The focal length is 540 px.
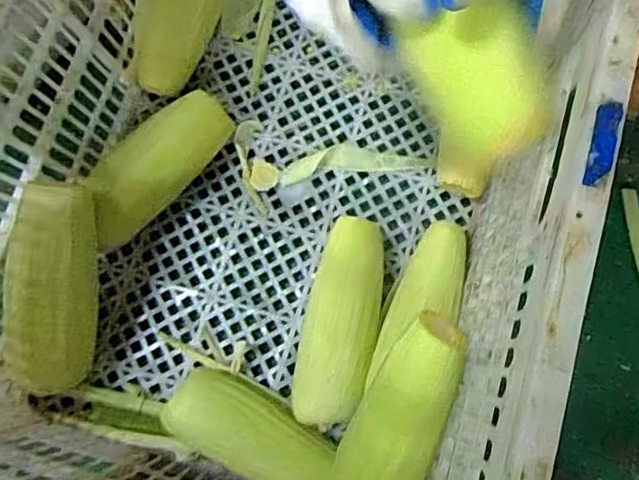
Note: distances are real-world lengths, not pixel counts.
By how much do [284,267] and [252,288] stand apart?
39 millimetres

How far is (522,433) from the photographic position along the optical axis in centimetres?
20.8

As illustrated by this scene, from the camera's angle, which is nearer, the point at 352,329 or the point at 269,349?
the point at 352,329

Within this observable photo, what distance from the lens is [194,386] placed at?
48.9 centimetres

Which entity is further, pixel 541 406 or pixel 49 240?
pixel 49 240

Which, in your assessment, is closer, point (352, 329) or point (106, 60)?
point (352, 329)

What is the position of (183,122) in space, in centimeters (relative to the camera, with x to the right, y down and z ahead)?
(-12.9, -11.3, 53.7)

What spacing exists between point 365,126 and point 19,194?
0.32 metres

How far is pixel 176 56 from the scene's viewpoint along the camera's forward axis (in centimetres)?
56.7

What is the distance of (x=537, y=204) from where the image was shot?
289mm

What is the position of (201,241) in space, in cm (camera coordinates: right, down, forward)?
(-11.8, 0.2, 56.7)

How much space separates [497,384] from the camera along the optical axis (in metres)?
0.28

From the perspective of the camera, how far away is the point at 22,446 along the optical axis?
1.501ft

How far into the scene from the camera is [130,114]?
60.2cm

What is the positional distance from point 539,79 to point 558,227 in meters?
0.11

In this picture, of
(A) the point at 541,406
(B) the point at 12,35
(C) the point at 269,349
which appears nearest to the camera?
(A) the point at 541,406

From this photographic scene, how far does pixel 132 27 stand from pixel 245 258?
260 mm

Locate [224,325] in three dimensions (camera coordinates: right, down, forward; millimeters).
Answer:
(-92, 84, 545)

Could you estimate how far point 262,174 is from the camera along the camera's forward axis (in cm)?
57.2

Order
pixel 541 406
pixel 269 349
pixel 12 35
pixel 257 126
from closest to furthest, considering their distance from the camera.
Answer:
pixel 541 406 < pixel 12 35 < pixel 269 349 < pixel 257 126

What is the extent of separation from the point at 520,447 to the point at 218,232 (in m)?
0.41

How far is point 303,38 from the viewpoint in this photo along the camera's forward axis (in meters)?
0.60

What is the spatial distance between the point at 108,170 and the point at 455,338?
34.5cm
